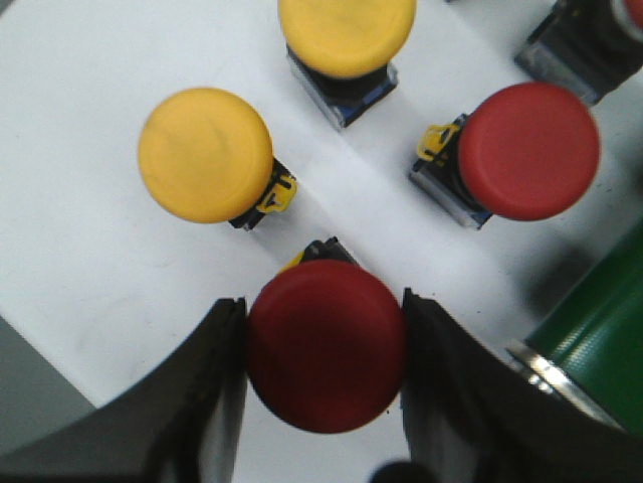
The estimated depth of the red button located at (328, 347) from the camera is 0.110m.
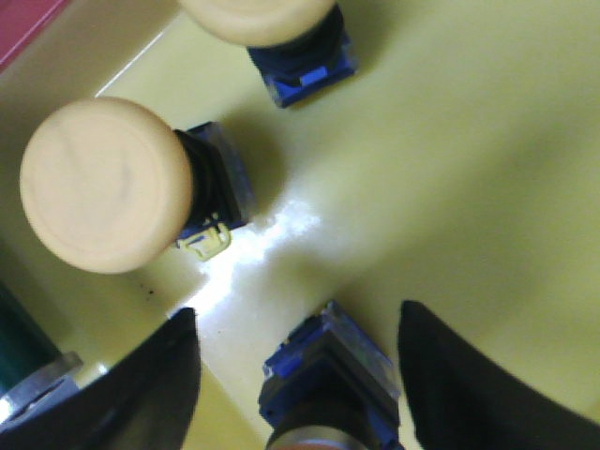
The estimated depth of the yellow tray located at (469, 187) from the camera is 0.164m.
